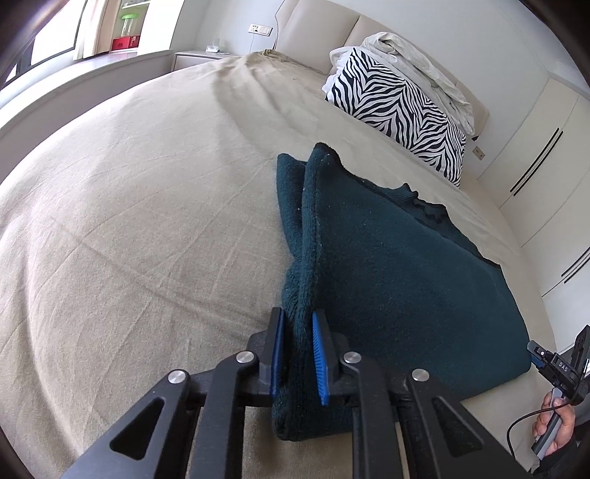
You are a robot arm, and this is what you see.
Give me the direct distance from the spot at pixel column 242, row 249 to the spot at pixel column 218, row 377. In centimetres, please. 9 centimetres
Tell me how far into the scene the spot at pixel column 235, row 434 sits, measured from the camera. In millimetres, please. 44 millimetres
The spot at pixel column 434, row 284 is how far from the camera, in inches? 7 inches
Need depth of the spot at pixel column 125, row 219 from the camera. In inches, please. 4 inches
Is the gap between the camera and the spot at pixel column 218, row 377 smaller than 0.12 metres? Yes
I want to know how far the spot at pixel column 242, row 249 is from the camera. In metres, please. 0.14 metres
